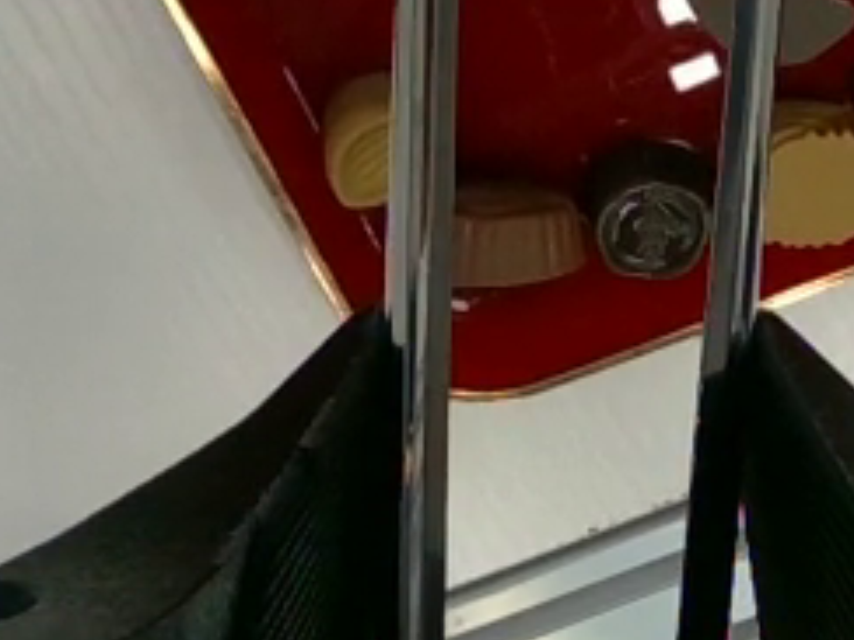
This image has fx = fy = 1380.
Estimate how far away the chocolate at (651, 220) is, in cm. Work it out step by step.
Actual span ≈ 2.8 cm
Edges: (651, 141), (651, 278)
Span in the image = 278 - 141 = 137 px
Distance = focal length · actual span / span in the image = 1380 · 2.8 / 137 = 28.2 cm
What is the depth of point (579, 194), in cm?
28.3
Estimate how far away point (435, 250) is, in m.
0.149
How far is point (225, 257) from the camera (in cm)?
28.8
